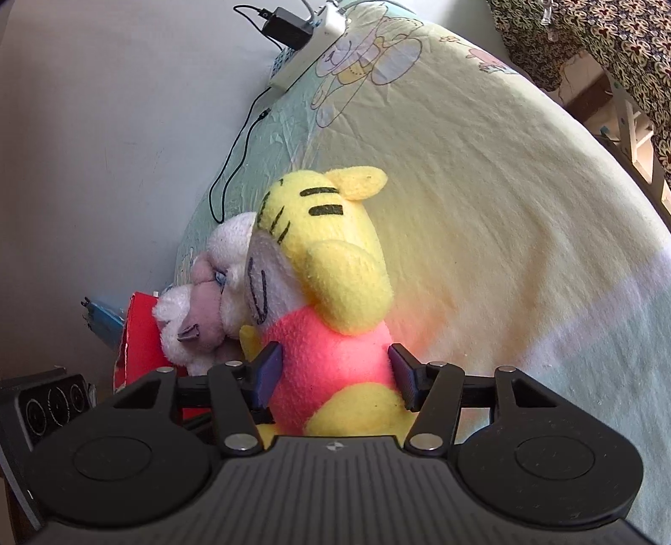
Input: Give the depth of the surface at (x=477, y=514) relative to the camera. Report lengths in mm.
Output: 36 mm.
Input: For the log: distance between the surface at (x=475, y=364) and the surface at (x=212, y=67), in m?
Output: 0.622 m.
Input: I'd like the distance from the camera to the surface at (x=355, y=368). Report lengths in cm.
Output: 11.6 cm.
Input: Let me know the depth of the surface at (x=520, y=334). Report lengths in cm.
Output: 12.6 cm.
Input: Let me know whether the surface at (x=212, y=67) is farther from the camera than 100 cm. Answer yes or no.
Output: No.
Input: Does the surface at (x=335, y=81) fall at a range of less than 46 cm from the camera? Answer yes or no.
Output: Yes.
